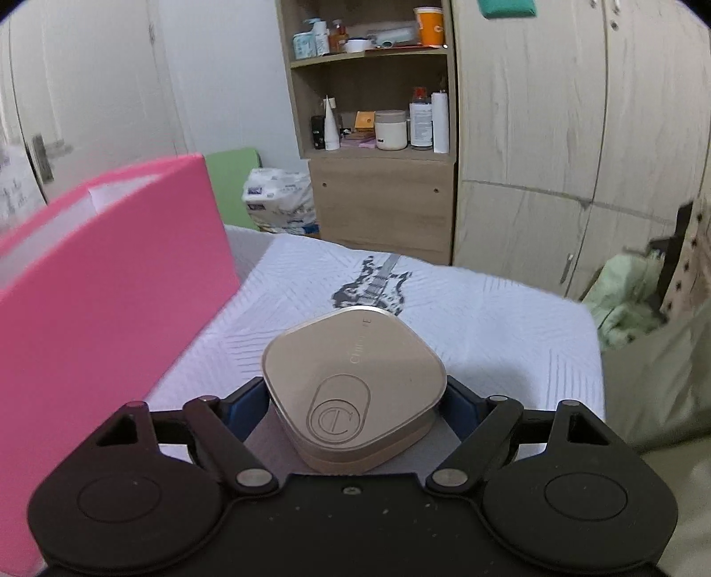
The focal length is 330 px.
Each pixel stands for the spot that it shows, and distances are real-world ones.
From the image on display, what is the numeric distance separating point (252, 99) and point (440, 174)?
963mm

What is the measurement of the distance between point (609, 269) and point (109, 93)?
199.1cm

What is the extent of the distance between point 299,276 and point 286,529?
231 mm

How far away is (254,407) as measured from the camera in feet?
0.387

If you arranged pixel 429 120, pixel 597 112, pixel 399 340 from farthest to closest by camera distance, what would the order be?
pixel 429 120 > pixel 597 112 > pixel 399 340

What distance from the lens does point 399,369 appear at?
0.122m

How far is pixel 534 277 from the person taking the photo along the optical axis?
0.938 metres

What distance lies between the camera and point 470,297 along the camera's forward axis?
0.224m

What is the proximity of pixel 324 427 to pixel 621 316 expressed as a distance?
0.961m

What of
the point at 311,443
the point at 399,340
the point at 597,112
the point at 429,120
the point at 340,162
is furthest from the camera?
the point at 340,162

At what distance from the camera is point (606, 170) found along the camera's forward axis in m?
0.648

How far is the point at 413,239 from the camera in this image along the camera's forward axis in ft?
3.435

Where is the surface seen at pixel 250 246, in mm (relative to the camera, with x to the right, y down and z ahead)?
(-99, -63, 313)

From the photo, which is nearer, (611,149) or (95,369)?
(95,369)

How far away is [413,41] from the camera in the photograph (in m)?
0.732

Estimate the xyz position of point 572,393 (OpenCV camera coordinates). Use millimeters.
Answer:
(126, 48, 155)

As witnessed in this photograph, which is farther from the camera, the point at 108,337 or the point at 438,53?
the point at 438,53

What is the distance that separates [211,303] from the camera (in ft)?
0.749

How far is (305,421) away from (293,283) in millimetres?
163

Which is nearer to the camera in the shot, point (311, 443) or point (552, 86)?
point (311, 443)

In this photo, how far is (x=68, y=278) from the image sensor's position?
11.7cm

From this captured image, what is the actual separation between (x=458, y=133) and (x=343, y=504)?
3.085ft

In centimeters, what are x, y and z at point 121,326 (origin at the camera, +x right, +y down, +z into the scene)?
(-13.0, 0.9, 15.5)
